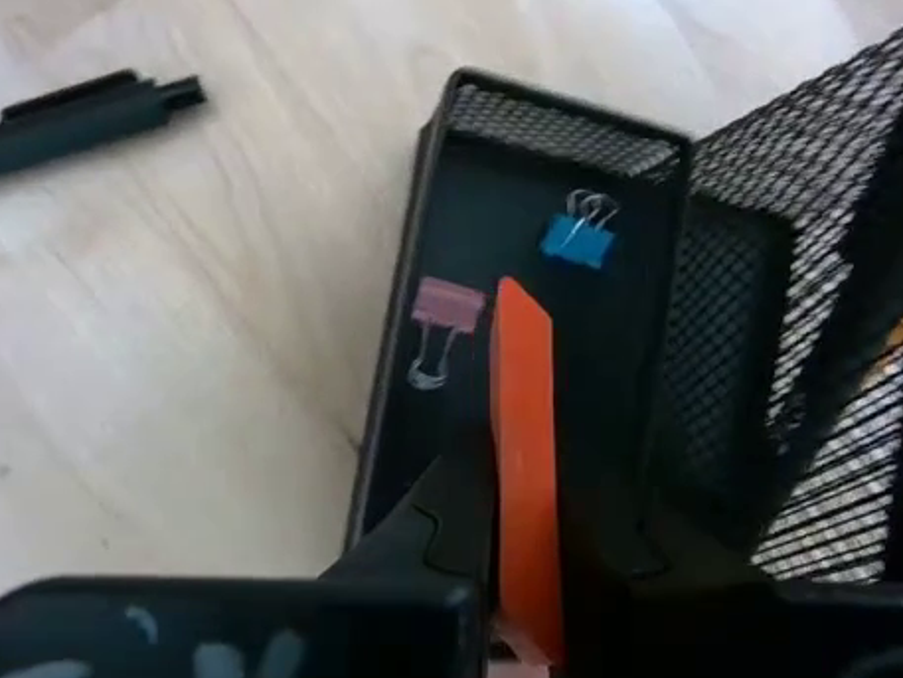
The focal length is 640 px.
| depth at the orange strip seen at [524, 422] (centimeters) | 8.6 |
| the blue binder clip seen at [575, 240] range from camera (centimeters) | 16.0 |
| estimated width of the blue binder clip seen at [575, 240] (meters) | 0.016 |
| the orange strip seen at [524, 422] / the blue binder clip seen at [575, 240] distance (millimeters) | 85 |
